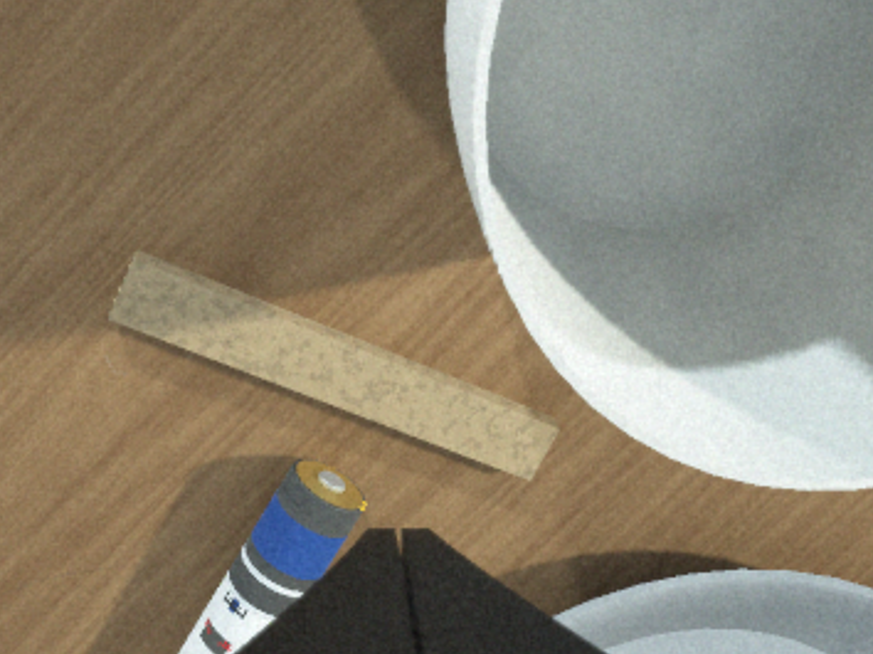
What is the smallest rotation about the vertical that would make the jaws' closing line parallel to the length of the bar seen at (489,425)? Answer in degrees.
25
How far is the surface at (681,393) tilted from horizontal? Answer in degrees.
84
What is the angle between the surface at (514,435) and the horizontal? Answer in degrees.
0
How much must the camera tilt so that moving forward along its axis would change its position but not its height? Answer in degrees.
66
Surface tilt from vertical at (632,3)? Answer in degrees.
90
